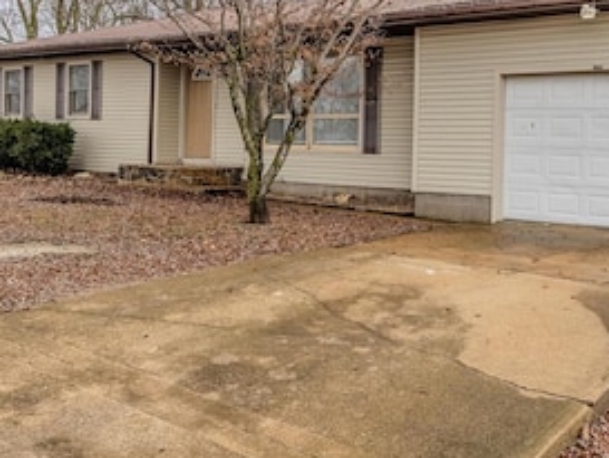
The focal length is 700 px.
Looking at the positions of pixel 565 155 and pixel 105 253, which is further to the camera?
pixel 565 155

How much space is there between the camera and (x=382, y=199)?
1052 cm

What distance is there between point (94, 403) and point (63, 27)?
24009mm

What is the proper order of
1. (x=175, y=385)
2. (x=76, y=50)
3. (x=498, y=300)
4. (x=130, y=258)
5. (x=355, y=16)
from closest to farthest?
(x=175, y=385), (x=498, y=300), (x=130, y=258), (x=355, y=16), (x=76, y=50)

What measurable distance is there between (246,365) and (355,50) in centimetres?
568

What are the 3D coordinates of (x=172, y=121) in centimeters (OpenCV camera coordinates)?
(-248, -210, 1353)

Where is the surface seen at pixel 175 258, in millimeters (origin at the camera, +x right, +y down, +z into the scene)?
(-1174, 241, 6694)

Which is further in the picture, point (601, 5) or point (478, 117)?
point (478, 117)

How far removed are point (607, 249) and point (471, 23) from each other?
361 centimetres

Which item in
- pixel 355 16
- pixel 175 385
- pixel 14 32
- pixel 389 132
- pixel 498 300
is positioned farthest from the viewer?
pixel 14 32

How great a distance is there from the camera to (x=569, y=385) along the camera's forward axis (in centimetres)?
339

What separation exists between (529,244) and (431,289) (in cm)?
253

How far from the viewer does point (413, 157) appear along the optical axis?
986 centimetres

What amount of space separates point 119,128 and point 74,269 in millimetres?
8526

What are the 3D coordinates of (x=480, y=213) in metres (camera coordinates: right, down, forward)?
(2.38, -0.22, 9.17)

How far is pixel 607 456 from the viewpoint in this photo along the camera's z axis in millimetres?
2958

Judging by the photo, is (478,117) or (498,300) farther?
(478,117)

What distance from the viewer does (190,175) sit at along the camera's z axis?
12502mm

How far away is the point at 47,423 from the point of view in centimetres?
307

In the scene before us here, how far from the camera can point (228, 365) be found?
3.73m

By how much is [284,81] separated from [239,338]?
4.48 m

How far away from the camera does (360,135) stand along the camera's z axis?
10.7 meters

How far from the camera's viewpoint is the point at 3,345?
13.4 feet
